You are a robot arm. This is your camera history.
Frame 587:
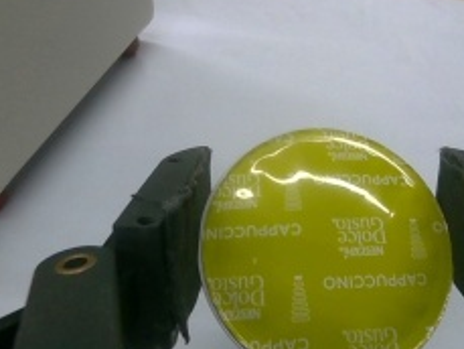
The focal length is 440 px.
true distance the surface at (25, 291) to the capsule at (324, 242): 5.8 in.
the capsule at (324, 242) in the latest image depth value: 2.9 in.
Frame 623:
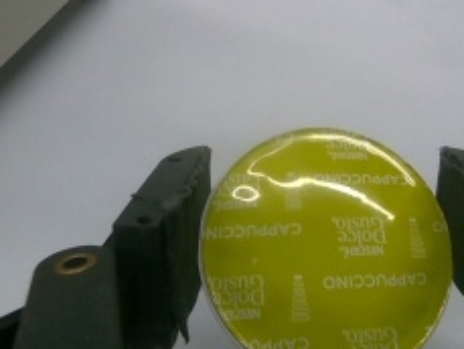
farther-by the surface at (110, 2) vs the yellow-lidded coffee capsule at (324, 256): 6.7 in.
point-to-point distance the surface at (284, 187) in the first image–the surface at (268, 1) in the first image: 10.8 in.
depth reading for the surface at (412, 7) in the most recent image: 9.6 in.
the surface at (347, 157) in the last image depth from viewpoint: 3.1 in.
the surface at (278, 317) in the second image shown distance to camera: 2.8 in.
